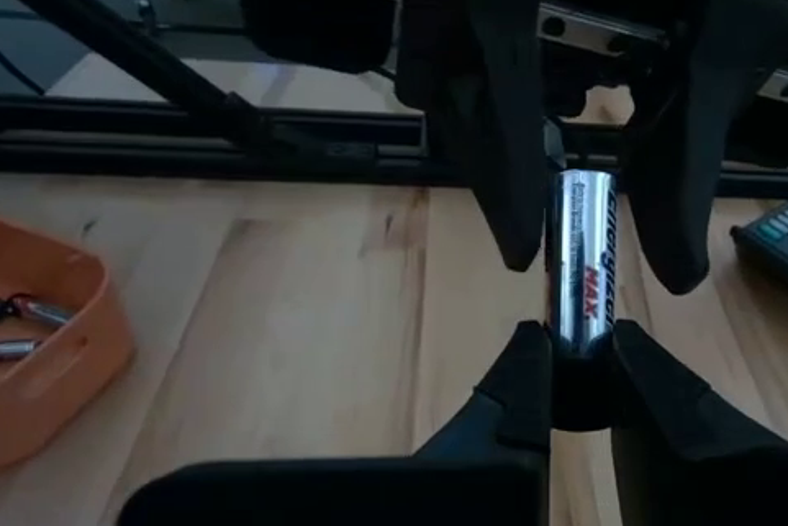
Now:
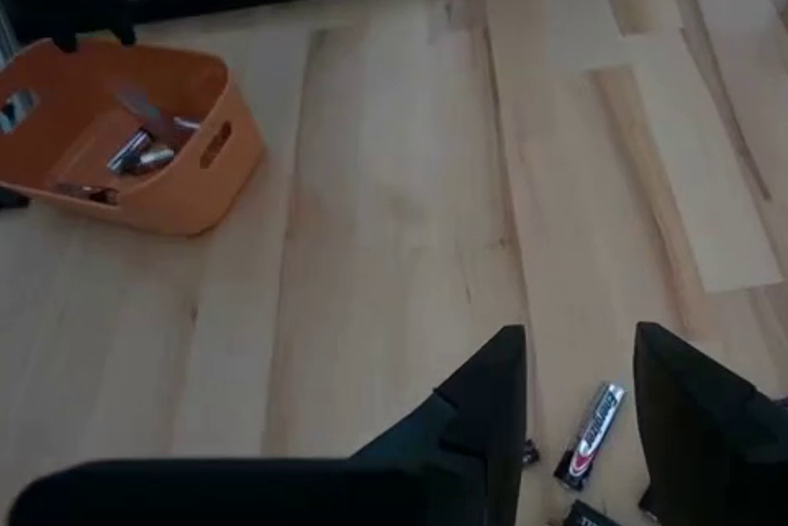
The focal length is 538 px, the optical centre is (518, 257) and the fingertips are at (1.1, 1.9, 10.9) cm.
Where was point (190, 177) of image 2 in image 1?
[6, 406]
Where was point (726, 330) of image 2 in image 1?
out of view
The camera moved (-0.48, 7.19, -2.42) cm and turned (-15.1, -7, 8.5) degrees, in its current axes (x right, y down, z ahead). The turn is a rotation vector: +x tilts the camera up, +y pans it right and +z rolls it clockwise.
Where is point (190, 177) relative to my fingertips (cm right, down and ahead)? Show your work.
In image 1: (6, 406)
Lens distortion: small
Corrected for the turn = (6, 406) rotated by (15.1, 7, -8.5) degrees = (152, 313)
Parallax in y = 313 - 177 = 136 px
Pixels from centre = 313 - 257 = 56 px
Depth = (focal length * move down - pixels from centre * move ahead) / parallax = (538 * 7.19 - 56 * (-2.42)) / 136 = (3868.22 - (-135.52)) / 136 = 4003.74 / 136 = 29.4 cm
Right of the camera ~ -18.1 cm
Down from the camera ~ -4.4 cm
Offset = (right, down, depth) - fingertips = (-18.1, -4.4, 29.4) - (1.1, 1.9, 10.9) = (-19.2, -6.3, 18.5) cm
Between the fingers? no
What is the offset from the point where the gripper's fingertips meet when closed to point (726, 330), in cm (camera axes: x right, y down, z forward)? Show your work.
In image 1: out of view, so can't triangulate
Estimated depth ~ 26.8 cm
Right of the camera = (x - centre x) * depth / focal length = (726 - 518) * 26.8 / 538 = 10.4 cm
Down from the camera = (y - centre y) * depth / focal length = (330 - 257) * 26.8 / 538 = 3.6 cm
Offset = (right, down, depth) - fingertips = (10.4, 3.6, 26.8) - (1.1, 1.9, 10.9) = (9.3, 1.7, 15.9) cm
Between the fingers? no
